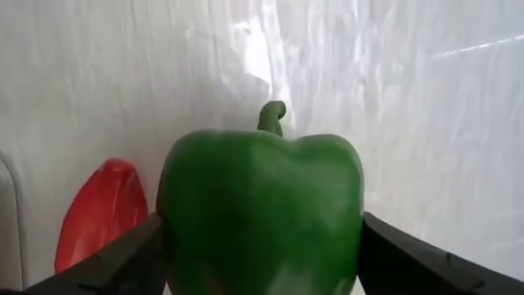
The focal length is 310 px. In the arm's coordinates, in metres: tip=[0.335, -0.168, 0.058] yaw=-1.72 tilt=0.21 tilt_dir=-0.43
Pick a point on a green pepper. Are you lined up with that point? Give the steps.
Green pepper: pixel (262, 239)
Spot straight below the gripper: (258, 227)
Error right in the picture ≈ -0.004 m
Error up in the picture ≈ 0.005 m (as if seen from straight overhead; perspective puts the point's pixel below the landing spot)
Picture right, in the arm's axes = (cos(yaw), sin(yaw)) = (cos(-1.72), sin(-1.72)) = (-0.149, -0.989)
Picture up, in the arm's axes = (-sin(yaw), cos(yaw)) = (0.989, -0.149)
Move = error right × picture right + error up × picture up = -0.004 × (-0.149, -0.989) + 0.005 × (0.989, -0.149) = (0.006, 0.003) m
New position = tip + move = (0.335, -0.168) + (0.006, 0.003) = (0.341, -0.165) m
Distance to move = √(0.006² + 0.003²) = 0.007 m
Lined up (within 0.02 m)? 0.007 < 0.02, so yes
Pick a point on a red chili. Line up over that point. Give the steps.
Red chili: pixel (103, 226)
Spot straight below the gripper: (258, 227)
Error right in the picture ≈ -0.063 m
Error up in the picture ≈ -0.006 m
Picture right, in the arm's axes = (cos(yaw), sin(yaw)) = (cos(-1.72), sin(-1.72)) = (-0.149, -0.989)
Picture up, in the arm's axes = (-sin(yaw), cos(yaw)) = (0.989, -0.149)
Move = error right × picture right + error up × picture up = -0.063 × (-0.149, -0.989) + (-0.006) × (0.989, -0.149) = (0.003, 0.063) m
New position = tip + move = (0.335, -0.168) + (0.003, 0.063) = (0.338, -0.105) m
Distance to move = √(0.003² + 0.063²) = 0.063 m
Lined up already (within 0.02 m)? 0.063 ≥ 0.02, so no
